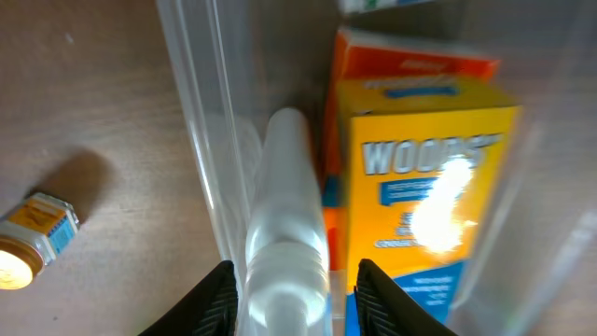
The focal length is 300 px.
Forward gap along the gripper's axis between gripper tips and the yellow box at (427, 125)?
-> 1.0 in
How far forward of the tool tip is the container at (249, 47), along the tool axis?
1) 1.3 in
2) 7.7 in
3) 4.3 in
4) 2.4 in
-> 3
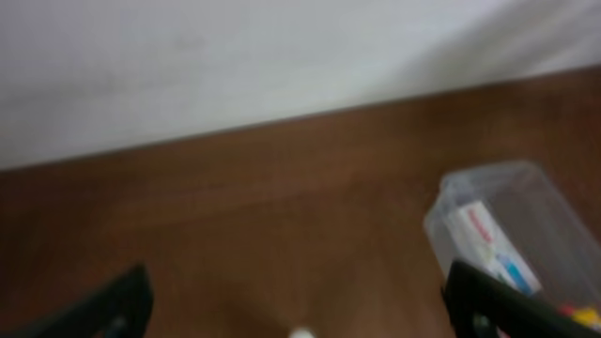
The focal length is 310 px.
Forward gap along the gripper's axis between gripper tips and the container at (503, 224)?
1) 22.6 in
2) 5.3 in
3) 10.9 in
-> 3
